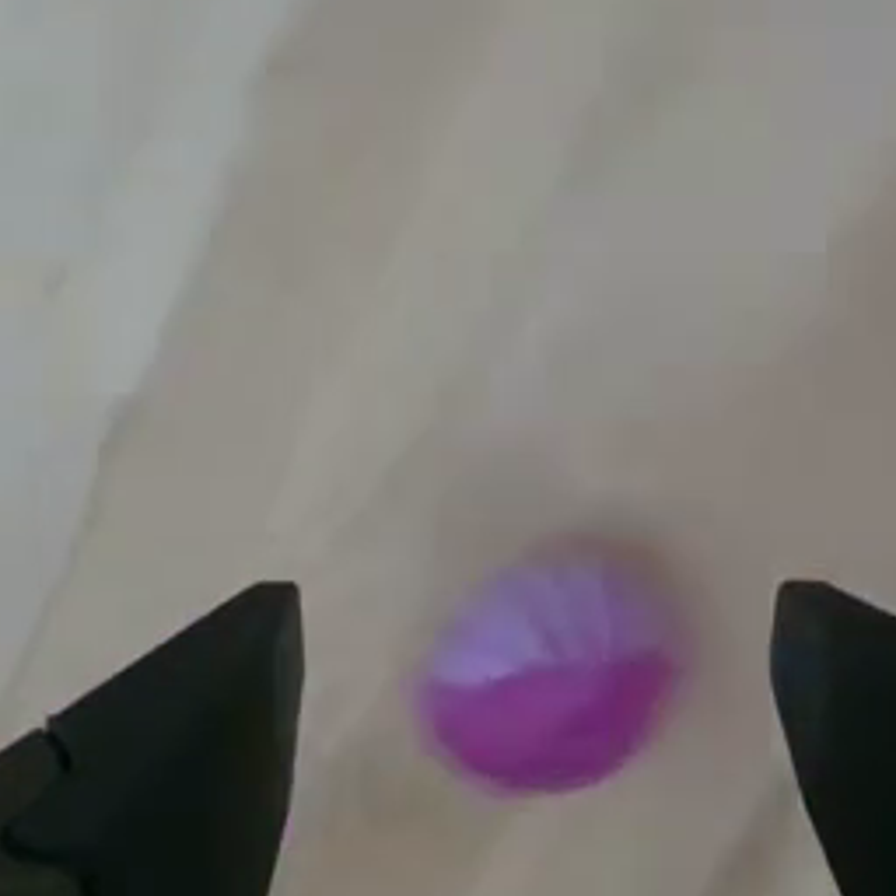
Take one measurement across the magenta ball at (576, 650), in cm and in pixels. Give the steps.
True size ≈ 5.9 cm
Opposite edges: (460, 768), (650, 577)
Size in the image = sqrt((650 - 460)^2 + (768 - 577)^2) = 269 px
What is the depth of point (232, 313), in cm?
29.1
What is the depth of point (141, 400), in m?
0.306
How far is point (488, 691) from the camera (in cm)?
23.0
